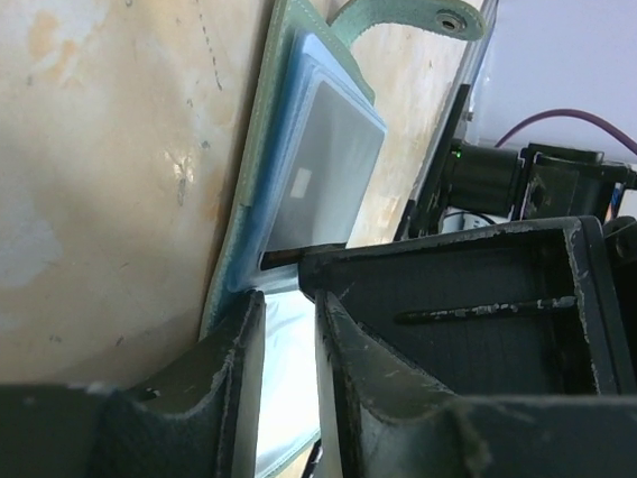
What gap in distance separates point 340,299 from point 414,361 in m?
0.028

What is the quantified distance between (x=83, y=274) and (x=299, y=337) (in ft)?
0.399

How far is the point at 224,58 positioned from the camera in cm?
11.1

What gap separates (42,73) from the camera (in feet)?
0.225

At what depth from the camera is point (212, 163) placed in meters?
0.117

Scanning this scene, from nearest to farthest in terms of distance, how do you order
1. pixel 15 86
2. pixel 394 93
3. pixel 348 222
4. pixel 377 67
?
pixel 15 86
pixel 348 222
pixel 377 67
pixel 394 93

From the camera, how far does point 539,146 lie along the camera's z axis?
42.5cm

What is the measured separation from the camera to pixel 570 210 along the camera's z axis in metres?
0.399

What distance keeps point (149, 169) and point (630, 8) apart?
2.298ft

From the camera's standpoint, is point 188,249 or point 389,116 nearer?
point 188,249

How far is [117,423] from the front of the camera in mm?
39

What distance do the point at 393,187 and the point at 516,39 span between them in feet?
1.609

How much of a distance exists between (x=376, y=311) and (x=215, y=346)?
0.209ft

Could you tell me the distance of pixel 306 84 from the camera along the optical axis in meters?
0.128

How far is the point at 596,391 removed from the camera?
0.124 m

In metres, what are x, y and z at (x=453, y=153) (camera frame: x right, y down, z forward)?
(0.121, -0.078, 0.447)

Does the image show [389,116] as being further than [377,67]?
Yes

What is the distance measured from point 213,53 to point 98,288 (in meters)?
0.057

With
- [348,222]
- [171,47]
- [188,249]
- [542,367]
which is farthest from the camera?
[348,222]

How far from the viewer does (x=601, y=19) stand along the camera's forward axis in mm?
622

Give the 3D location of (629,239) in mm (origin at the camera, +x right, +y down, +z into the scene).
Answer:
(79, 0, 127)

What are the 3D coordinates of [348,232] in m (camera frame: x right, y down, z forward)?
(0.012, -0.003, 0.202)
